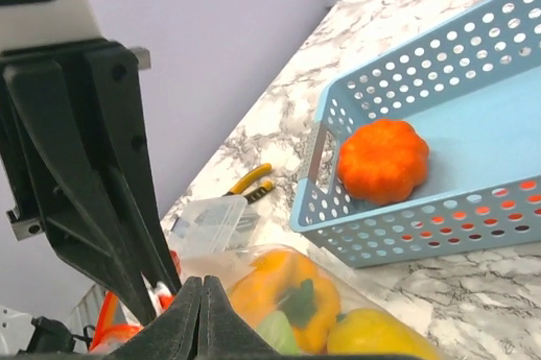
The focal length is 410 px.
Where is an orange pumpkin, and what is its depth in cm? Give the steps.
Location: (381, 166)
Opposite edges: (351, 195), (415, 131)
Apparent span = √((415 - 351)² + (195 - 131)²) = 91 px
Physical span ≈ 8.1 cm
Distance = focal length × physical span / apparent span = 410 × 8.1 / 91 = 36.5 cm
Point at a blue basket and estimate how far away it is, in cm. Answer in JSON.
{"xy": [470, 82], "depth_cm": 40.5}
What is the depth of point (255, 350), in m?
0.081
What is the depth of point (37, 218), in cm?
22.0
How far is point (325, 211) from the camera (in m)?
0.393
